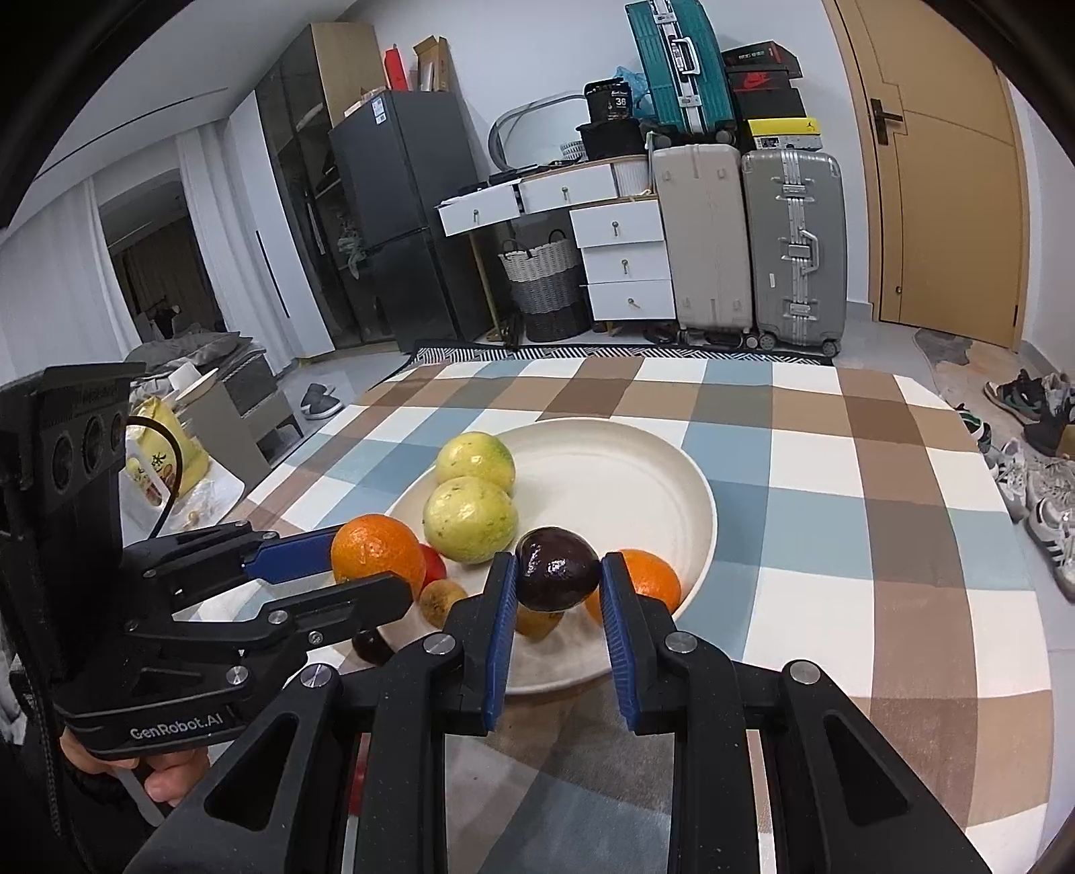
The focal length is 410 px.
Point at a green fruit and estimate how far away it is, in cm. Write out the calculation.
Pixel: (468, 517)
Endpoints: (450, 558), (488, 482)
Span in pixels = √((488 − 450)² + (558 − 482)²) = 85 px
Actual span ≈ 5.6 cm
Distance = focal length × actual span / span in pixels = 410 × 5.6 / 85 = 27.0 cm
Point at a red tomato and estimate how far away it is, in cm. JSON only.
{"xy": [438, 569], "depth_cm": 25.8}
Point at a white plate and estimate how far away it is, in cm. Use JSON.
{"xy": [613, 483], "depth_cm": 31.5}
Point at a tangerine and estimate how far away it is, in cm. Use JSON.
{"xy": [371, 544], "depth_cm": 13.8}
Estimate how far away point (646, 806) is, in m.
0.140
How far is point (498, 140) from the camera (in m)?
1.877
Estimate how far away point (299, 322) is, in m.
3.178
